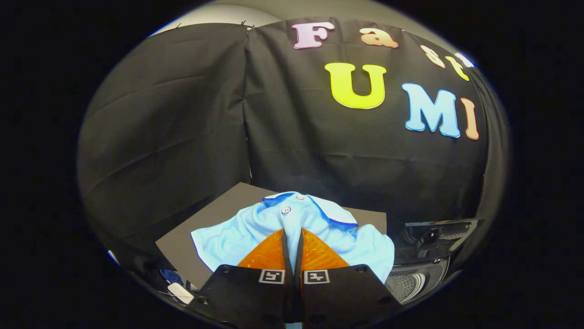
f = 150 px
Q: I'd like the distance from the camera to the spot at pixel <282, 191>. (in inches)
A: Estimated at 39.2 inches.
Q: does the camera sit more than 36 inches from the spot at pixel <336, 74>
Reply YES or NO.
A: NO
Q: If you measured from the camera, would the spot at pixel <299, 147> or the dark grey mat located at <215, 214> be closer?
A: It's the dark grey mat located at <215, 214>.
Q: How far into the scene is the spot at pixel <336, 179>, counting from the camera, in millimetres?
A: The camera is 858 millimetres from the spot at pixel <336, 179>.
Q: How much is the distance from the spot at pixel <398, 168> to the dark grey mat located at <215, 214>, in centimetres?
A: 84.2 centimetres
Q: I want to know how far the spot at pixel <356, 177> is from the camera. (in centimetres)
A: Roughly 80.3 centimetres.
